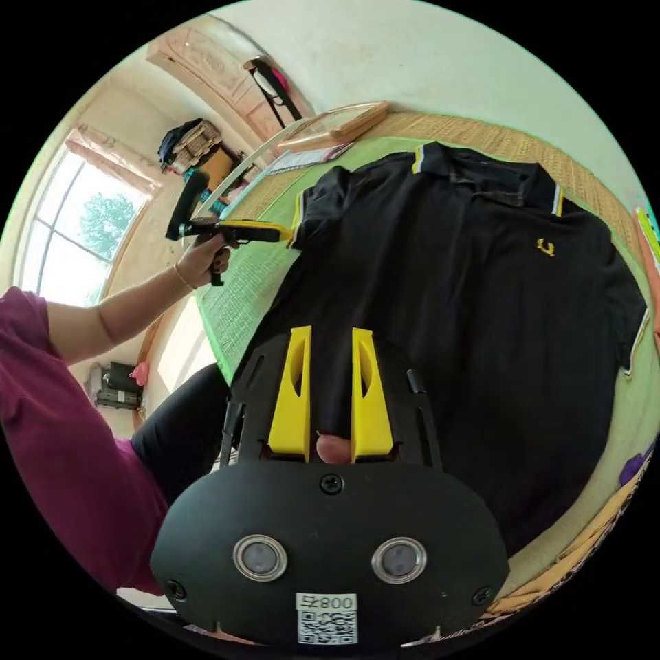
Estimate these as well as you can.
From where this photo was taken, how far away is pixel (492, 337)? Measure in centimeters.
15.4
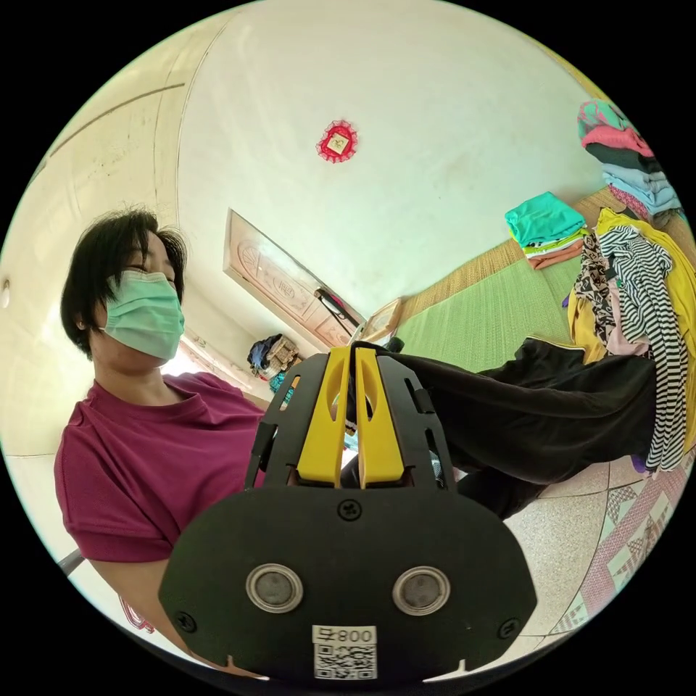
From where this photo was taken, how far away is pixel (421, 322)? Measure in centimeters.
107.3
